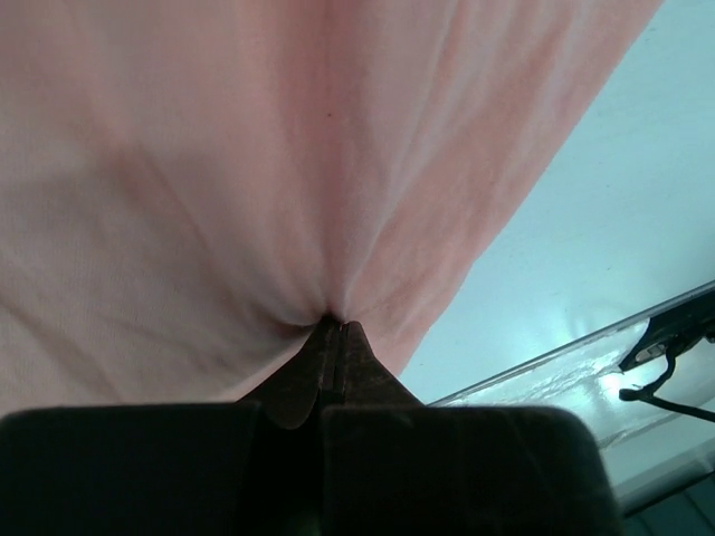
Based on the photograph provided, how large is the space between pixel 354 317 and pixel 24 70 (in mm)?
102

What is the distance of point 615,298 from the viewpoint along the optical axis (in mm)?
247

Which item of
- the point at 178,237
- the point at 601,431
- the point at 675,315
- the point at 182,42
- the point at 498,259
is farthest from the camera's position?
the point at 601,431

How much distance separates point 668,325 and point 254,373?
302mm

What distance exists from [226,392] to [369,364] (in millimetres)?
72

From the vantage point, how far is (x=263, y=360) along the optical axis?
0.471 feet

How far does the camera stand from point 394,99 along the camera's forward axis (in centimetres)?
9.6

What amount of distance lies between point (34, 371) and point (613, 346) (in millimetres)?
336

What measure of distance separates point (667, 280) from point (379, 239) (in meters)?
0.222

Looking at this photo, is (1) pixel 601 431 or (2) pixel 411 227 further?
(1) pixel 601 431

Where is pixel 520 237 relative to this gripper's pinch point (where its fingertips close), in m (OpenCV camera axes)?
(0.064, -0.030, 0.009)

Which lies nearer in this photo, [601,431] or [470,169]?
[470,169]

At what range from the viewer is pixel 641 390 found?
32.8cm

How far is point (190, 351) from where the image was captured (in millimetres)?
128

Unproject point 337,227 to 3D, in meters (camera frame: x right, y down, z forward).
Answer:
(-0.006, -0.013, 0.116)

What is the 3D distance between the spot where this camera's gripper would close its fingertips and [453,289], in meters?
0.045

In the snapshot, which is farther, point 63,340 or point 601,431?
point 601,431

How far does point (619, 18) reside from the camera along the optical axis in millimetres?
102

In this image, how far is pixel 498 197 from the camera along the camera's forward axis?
13.5 cm

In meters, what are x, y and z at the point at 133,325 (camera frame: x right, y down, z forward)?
(-0.058, 0.013, 0.112)

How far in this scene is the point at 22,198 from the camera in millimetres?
80

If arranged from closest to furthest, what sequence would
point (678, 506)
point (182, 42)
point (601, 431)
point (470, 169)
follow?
point (182, 42), point (470, 169), point (601, 431), point (678, 506)

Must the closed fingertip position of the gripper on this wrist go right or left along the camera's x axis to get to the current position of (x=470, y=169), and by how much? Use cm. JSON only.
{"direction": "right", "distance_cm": 3.6}

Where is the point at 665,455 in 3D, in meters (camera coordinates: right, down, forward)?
(1.291, 0.766, 1.832)

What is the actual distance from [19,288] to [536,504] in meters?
0.105

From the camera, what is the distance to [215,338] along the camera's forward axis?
5.06 inches

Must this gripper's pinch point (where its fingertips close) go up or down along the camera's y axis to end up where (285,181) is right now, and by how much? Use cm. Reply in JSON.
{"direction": "up", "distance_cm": 3.8}
